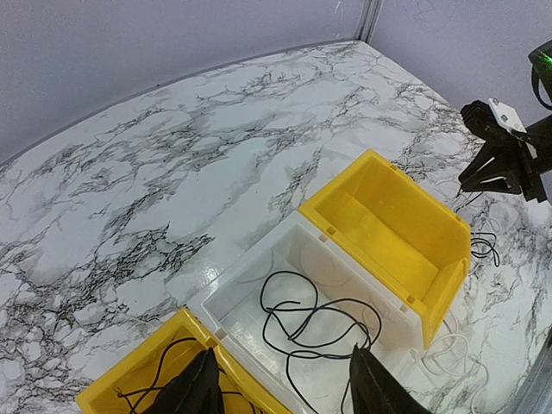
If the yellow bin near (x=405, y=237) stays put, which way does the white bin near (x=280, y=250) go to reach it, right or left?
=> right
Assess: does a 27 cm forward motion of the gripper leave the fingertips short of the white bin near (x=280, y=250)?
=> No
